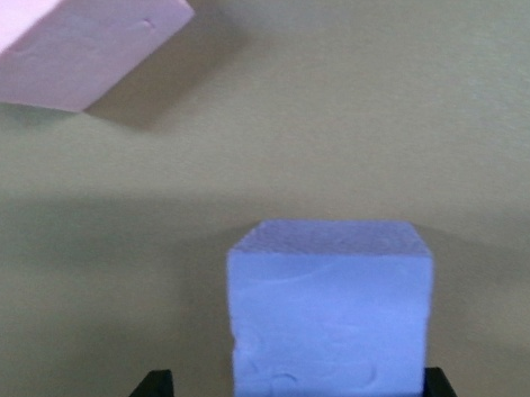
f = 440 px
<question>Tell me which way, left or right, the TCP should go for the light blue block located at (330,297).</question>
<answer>Right for the light blue block located at (330,297).</answer>
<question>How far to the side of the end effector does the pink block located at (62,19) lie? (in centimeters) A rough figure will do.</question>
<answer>Probably 6 centimeters left.</answer>
